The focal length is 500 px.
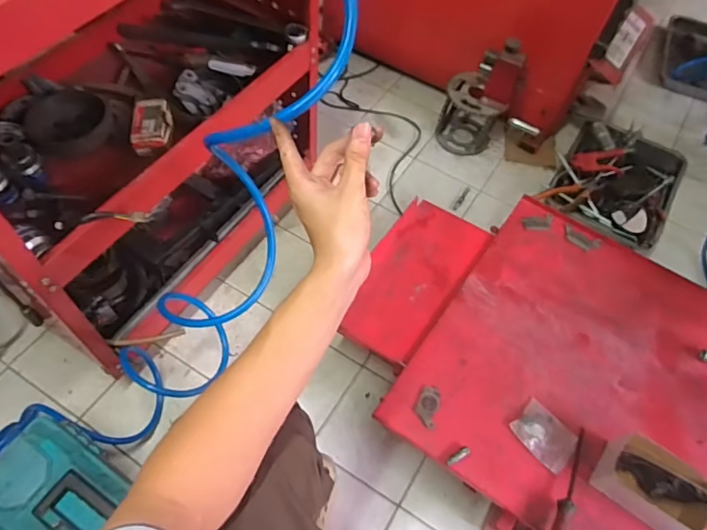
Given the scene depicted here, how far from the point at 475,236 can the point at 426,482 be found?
1.594 ft

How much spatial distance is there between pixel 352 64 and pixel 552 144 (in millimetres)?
647

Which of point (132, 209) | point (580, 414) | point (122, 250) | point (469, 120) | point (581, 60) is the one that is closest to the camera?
point (132, 209)

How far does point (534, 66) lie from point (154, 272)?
1.02 m

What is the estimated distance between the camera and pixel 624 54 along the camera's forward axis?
125.7 cm

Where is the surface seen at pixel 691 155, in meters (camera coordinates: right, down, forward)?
(0.948, -0.306, 1.441)

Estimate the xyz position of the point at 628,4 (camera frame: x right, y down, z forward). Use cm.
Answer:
(57.5, -54.3, 109.4)

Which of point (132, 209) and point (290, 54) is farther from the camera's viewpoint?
point (290, 54)

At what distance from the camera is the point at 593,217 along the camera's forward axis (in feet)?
4.12

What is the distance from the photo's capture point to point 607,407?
0.84 metres

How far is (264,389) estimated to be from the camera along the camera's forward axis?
16.18 inches

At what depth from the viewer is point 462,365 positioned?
0.85 m

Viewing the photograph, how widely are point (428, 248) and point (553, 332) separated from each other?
286mm

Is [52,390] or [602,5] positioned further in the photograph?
[602,5]

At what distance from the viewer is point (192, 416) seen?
399 mm

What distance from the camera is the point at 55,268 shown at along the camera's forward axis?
684 millimetres

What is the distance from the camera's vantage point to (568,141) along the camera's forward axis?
1.42 m

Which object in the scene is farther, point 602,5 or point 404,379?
point 602,5

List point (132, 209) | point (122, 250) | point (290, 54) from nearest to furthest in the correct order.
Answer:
1. point (132, 209)
2. point (290, 54)
3. point (122, 250)

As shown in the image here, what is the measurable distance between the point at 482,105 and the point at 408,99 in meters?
0.28

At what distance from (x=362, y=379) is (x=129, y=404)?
45.6 centimetres

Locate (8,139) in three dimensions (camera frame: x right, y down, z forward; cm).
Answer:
(-50.5, -18.2, 74.3)

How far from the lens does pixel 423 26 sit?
1429mm
